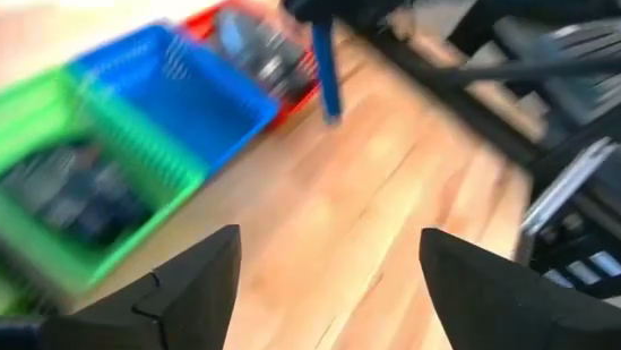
> When you look at this picture and think about how far things are from the camera, which would you say is nearer, the surface at [34, 287] or the surface at [354, 86]?
The surface at [34, 287] sits closer.
> How far does the camera sit from the surface at [126, 8]? Measure in centimetres. Round it.
About 44 centimeters.
> Which is at a greater distance from the camera, the surface at [267, 120] or the surface at [134, 20]?
The surface at [134, 20] is further.
